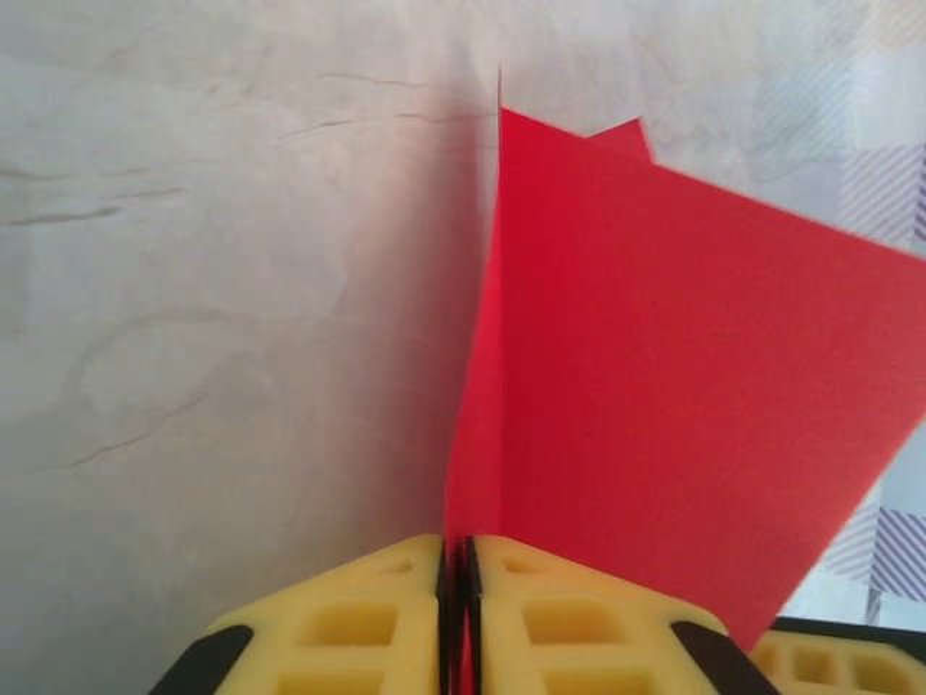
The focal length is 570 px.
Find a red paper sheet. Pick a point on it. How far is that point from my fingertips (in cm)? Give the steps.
Where the fingertips would meet: pixel (459, 564), depth ≈ 9.3 cm
Red paper sheet: pixel (696, 382), depth ≈ 9.4 cm
Forward = object depth − fingertip depth = 9.4 − 9.3 = 0.1 cm
Right of the fingertips ≈ 4.0 cm
Down from the fingertips ≈ -3.0 cm
Total distance = √(forward² + right² + down²) = √(0.1² + 4.0² + (-3.0)²) = 5.0 cm
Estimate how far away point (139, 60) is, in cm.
6.5
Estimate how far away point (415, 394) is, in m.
0.10
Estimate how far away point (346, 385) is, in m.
0.09
